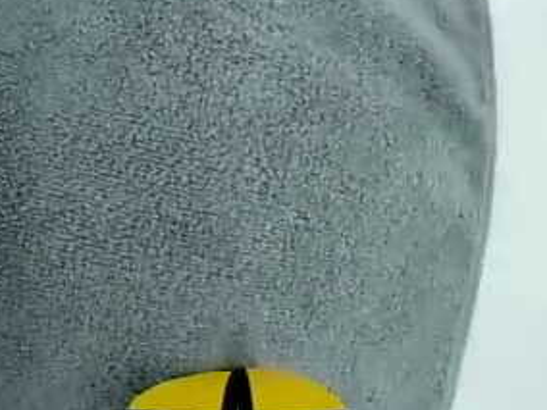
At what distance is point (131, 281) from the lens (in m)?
0.109

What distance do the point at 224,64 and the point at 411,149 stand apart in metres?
0.077

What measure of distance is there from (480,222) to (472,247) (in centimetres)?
1.2

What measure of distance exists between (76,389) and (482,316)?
0.567 feet

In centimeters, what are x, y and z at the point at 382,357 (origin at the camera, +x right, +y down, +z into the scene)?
(4.3, 5.8, 14.6)

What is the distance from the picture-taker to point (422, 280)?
0.153 m

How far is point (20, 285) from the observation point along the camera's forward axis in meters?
0.096

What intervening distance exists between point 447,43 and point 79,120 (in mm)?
154

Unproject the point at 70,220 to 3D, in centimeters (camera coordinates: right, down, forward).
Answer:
(-5.5, 0.5, 10.2)

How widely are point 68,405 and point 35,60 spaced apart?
10.4 cm

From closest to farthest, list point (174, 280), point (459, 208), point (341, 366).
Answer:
point (174, 280) → point (341, 366) → point (459, 208)

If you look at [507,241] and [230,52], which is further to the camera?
[507,241]

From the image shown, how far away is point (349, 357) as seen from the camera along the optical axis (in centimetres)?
14.0

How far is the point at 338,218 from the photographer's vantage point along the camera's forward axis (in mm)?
136

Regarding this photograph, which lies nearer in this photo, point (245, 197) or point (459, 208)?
point (245, 197)

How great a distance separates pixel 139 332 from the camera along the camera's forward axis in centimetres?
11.0

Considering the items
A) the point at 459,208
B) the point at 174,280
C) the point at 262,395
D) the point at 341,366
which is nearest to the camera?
the point at 262,395

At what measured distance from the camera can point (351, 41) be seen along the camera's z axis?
0.456ft

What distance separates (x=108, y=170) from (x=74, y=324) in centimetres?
4.5

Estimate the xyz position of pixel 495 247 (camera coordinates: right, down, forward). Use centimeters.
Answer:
(10.7, 2.1, 17.4)

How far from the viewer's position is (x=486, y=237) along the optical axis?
170 millimetres

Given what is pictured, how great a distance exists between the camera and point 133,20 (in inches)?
4.27

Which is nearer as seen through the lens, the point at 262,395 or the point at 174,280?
the point at 262,395
